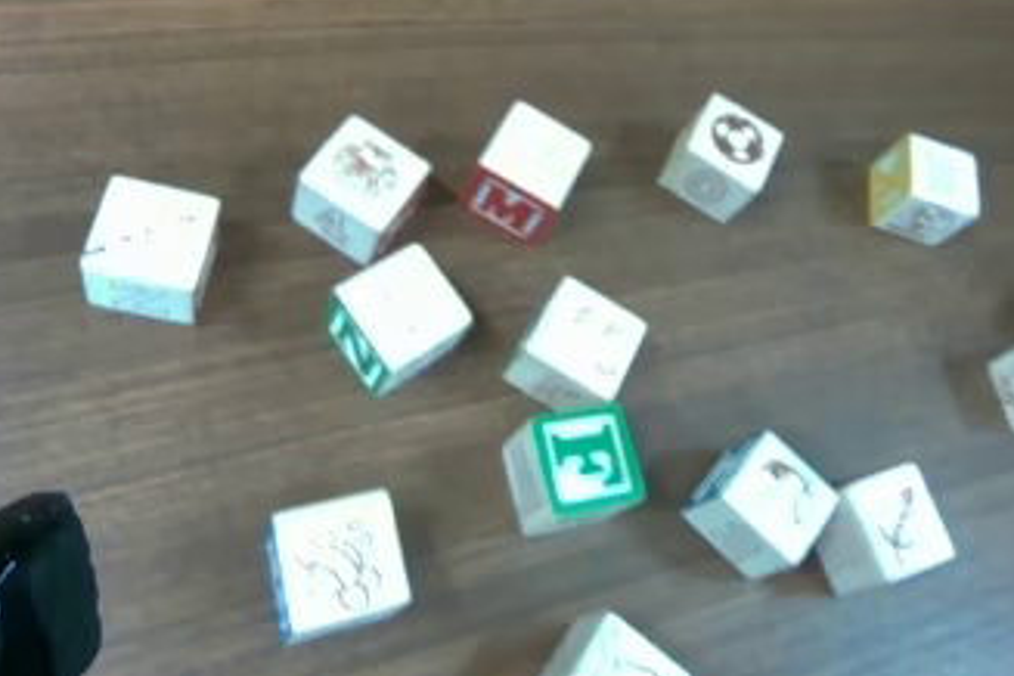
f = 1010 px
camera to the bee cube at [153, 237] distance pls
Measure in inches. Approximately 11.2 inches.
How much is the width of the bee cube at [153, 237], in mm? I'd put it at 33 millimeters.
